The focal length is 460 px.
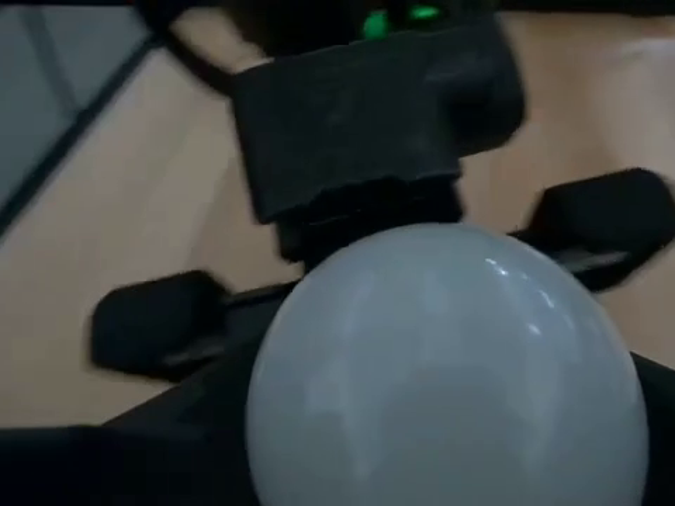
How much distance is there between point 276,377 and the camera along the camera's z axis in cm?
6.9

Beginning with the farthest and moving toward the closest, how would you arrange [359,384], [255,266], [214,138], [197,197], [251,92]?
[214,138] → [197,197] → [255,266] → [251,92] → [359,384]

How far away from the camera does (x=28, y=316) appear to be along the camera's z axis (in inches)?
8.93

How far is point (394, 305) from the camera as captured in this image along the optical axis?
0.065 meters

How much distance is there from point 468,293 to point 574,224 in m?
0.073

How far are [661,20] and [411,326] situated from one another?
420mm

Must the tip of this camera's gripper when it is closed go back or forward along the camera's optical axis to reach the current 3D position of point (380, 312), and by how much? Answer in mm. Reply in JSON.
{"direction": "back", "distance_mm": 43}

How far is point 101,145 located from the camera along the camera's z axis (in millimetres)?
303

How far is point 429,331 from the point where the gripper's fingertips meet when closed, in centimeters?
4.7

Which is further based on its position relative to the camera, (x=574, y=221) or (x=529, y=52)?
(x=529, y=52)

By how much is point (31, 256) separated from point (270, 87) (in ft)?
0.715

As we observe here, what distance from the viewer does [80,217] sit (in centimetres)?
26.7

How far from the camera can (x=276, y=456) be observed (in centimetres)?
6.4

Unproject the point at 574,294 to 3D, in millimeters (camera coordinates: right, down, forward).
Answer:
(37, 6, 68)

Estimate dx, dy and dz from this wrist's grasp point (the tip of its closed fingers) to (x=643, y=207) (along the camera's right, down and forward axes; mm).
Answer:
(65, -32, 11)

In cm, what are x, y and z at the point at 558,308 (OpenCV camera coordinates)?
(3.3, 0.8, 6.5)

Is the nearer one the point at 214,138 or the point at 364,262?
the point at 364,262

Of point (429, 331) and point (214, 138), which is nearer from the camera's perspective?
point (429, 331)

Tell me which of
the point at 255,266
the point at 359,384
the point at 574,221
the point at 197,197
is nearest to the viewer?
the point at 359,384

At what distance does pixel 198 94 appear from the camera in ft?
1.077

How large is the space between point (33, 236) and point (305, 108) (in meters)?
0.231

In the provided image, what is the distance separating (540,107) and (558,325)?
269 millimetres

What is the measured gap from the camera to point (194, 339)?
5.07 inches

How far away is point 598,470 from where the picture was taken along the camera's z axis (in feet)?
0.188

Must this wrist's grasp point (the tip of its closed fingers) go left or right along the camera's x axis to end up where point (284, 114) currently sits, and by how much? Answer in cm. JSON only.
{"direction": "left", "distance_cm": 3.0}

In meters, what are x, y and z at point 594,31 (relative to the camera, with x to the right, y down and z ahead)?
(0.199, -0.172, 0.338)
